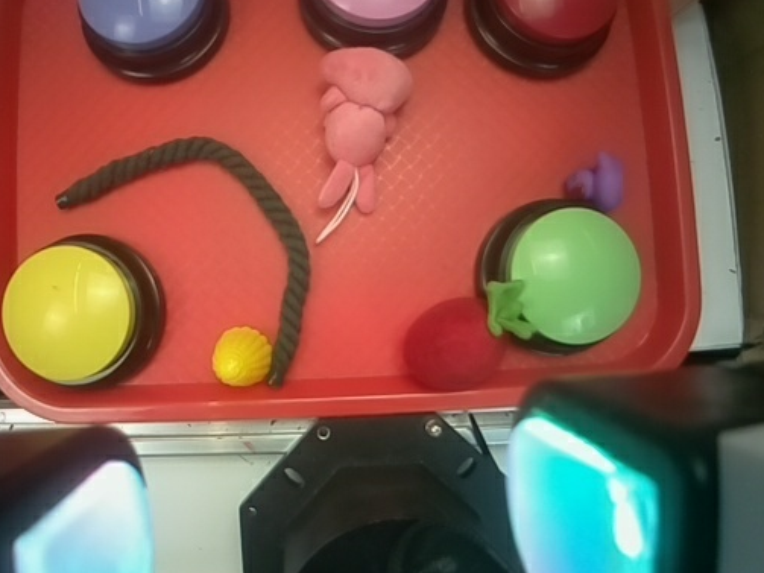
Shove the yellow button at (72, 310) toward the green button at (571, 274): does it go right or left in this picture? right
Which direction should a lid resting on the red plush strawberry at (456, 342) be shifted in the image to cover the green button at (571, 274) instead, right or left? right
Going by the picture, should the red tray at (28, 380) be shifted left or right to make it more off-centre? left
